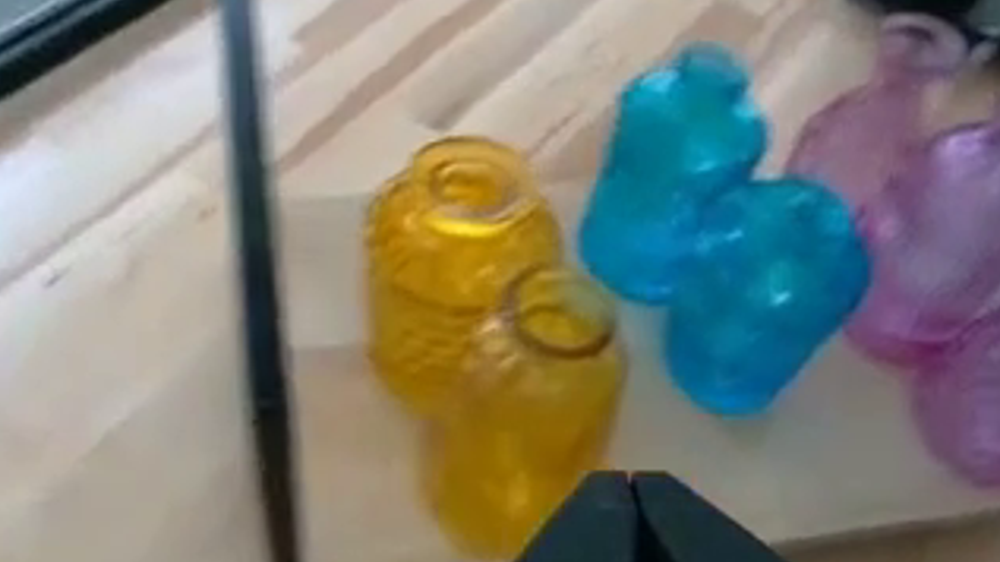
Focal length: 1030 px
If the image's left-right axis were kept as is, which side of the blue vase seen at <774, 279> would the amber vase seen at <522, 427> be on: right or left?
left
Which way does the blue vase seen at <774, 279> slide in the picture if it's pulled away from the amber vase seen at <522, 427>, left or right?
right
